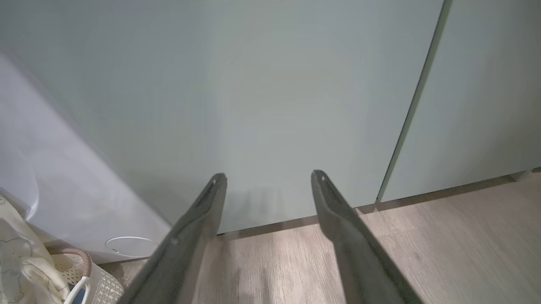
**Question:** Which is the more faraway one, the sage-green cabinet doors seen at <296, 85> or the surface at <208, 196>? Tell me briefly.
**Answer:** The sage-green cabinet doors seen at <296, 85>, by depth.

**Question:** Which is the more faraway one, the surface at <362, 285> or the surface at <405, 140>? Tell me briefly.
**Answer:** The surface at <405, 140>, by depth.

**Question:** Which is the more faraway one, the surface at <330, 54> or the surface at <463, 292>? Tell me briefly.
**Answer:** The surface at <463, 292>, by depth.

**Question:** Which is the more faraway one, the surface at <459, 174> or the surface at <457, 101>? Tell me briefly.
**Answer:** The surface at <459, 174>, by depth.

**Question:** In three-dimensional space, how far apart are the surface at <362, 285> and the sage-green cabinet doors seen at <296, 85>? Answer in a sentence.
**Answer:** They're about 20.7cm apart.

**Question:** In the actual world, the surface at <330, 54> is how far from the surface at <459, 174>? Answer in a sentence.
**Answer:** It's about 41.4cm.

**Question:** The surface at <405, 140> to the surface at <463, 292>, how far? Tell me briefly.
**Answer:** Looks like 33.5cm.

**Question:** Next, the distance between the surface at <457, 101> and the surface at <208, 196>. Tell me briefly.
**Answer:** roughly 36.2cm

